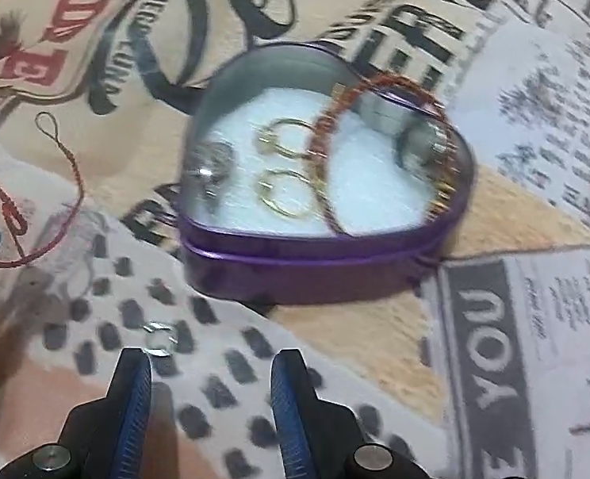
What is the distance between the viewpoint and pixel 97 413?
8.6cm

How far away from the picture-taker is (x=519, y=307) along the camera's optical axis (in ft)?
0.532

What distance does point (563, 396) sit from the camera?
142 mm

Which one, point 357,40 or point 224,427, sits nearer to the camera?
point 224,427

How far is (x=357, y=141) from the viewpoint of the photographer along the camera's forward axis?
17.1 cm

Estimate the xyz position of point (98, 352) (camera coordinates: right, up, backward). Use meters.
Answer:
(-0.058, -0.034, -0.136)

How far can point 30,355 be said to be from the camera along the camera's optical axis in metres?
0.132

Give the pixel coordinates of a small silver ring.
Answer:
(162,338)

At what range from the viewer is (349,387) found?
14.0 cm

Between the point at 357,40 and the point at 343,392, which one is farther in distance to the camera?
the point at 357,40

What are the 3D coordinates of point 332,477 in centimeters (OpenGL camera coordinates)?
(0.8, -4.0, -7.6)

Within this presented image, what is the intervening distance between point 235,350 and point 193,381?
16mm

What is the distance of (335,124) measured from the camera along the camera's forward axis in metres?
0.165

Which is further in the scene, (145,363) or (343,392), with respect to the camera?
(343,392)

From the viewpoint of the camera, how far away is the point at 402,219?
0.155 metres

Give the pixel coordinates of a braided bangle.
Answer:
(367, 117)

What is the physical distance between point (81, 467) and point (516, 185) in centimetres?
18.9

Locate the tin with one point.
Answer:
(323,173)

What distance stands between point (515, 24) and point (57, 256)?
262mm
